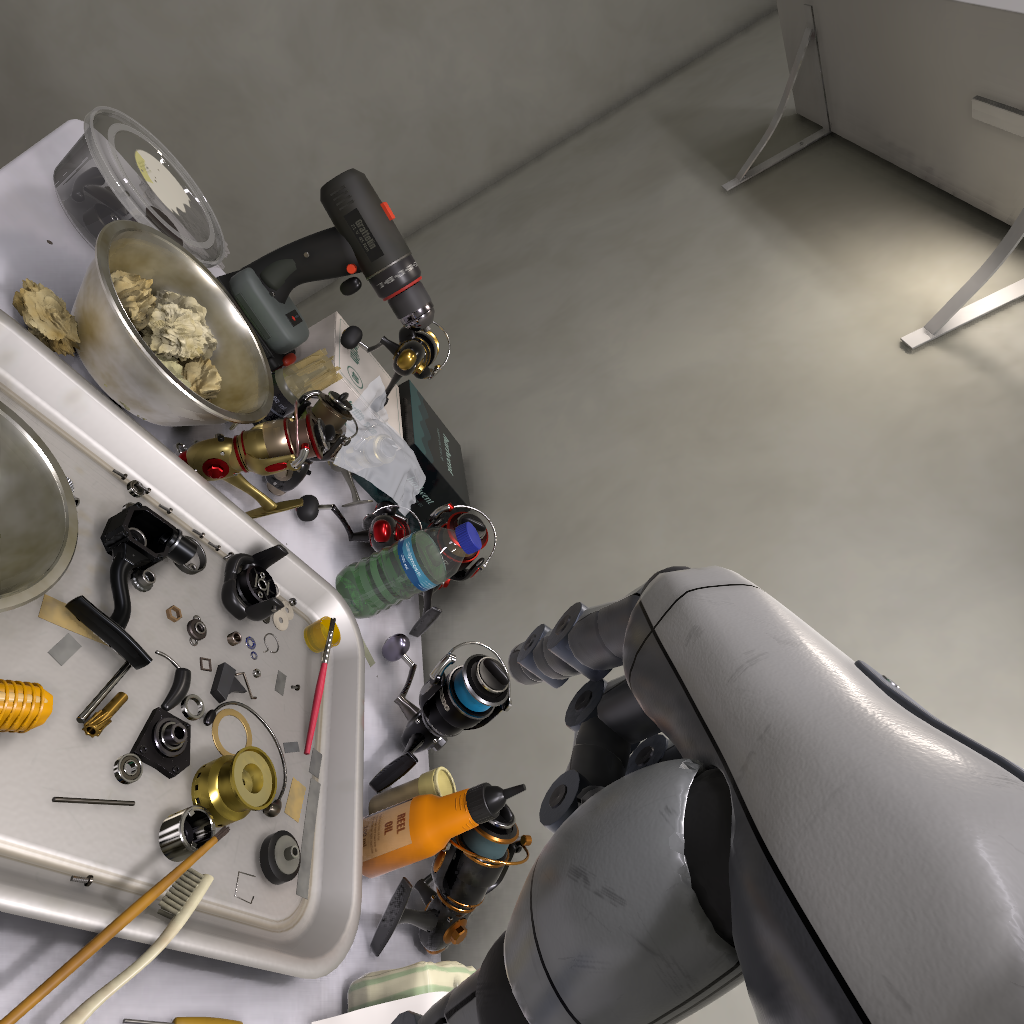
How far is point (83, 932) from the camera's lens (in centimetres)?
33.8

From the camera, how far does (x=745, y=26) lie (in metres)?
1.60

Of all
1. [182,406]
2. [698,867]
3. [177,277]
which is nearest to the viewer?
[698,867]

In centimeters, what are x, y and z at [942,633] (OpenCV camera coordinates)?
(36.8, 10.4, 57.1)

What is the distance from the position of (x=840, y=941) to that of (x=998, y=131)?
0.99 meters

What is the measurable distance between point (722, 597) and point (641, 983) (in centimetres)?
6.1

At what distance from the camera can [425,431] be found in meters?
0.91

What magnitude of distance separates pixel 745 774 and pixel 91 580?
459mm

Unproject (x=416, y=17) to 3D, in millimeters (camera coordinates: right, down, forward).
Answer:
(-213, -1105, 1494)

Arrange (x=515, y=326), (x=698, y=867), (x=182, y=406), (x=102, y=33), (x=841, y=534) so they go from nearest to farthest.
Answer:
(x=698, y=867) → (x=182, y=406) → (x=841, y=534) → (x=515, y=326) → (x=102, y=33)

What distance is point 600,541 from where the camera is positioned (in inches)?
32.11

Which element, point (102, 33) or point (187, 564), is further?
point (102, 33)

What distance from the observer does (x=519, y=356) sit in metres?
1.17

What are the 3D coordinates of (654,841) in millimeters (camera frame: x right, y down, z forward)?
(19, 44, 89)

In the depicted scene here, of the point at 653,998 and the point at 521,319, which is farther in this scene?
the point at 521,319

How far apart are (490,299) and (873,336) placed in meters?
0.75

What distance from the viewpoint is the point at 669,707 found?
0.363 ft

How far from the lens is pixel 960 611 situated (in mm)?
575

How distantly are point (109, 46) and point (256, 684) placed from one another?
5.294 ft

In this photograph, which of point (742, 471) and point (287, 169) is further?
point (287, 169)

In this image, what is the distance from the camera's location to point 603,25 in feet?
5.10

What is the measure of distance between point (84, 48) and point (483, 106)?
87.4 centimetres

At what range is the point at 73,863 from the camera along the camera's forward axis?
34.5 cm
